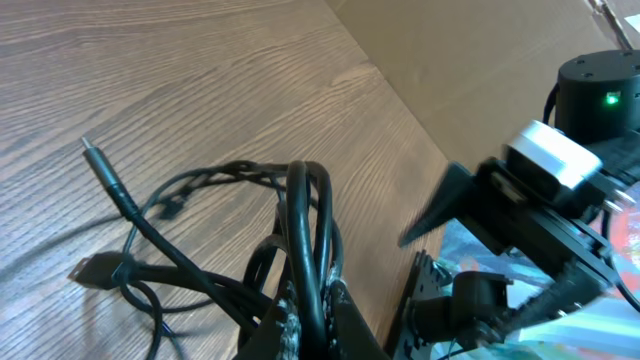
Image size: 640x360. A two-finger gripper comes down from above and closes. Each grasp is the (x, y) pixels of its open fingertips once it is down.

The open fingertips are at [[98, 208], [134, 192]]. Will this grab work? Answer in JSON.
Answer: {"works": true}

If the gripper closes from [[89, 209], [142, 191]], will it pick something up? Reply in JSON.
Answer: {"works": true}

